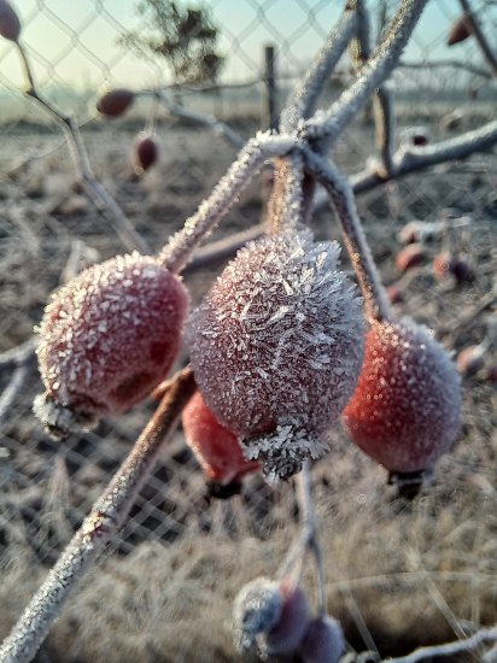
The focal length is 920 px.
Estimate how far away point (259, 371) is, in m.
0.067
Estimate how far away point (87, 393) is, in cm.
7.4
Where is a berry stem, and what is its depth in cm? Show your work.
Position in the image: (86, 165)
Edges: (16, 45), (141, 252)
Span in the image = √((141 - 16)² + (252 - 45)²) = 242 px
Actual span ≈ 3.4 cm
Depth = focal length · actual span / span in the image = 920 · 3.4 / 242 = 12.9 cm
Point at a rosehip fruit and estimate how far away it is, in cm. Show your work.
Position in the image: (280, 347)
Edges: (273, 475), (285, 234)
Span in the image = √((285 - 273)² + (475 - 234)²) = 241 px
Actual span ≈ 1.8 cm
Depth = focal length · actual span / span in the image = 920 · 1.8 / 241 = 6.9 cm
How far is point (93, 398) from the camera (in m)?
0.075
